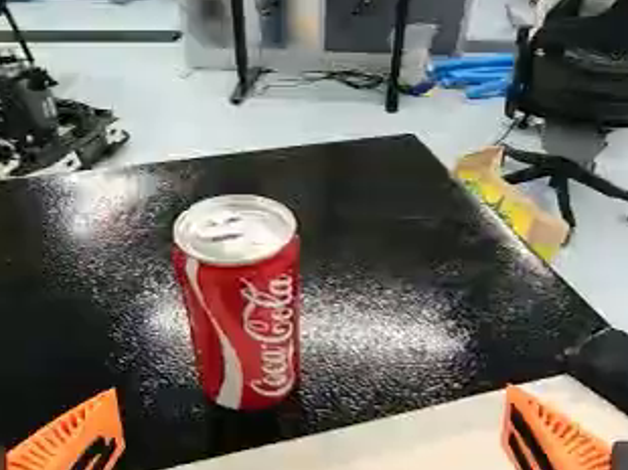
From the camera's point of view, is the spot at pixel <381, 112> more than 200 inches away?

No

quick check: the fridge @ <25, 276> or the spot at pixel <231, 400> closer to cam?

Should be the spot at pixel <231, 400>.

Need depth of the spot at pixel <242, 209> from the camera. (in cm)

The spot at pixel <242, 209> sits about 23.0 centimeters away.

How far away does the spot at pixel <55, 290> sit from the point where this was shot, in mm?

About 333 millimeters from the camera.

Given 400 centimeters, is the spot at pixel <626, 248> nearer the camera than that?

Yes

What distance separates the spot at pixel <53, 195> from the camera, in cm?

About 43.6 centimeters.

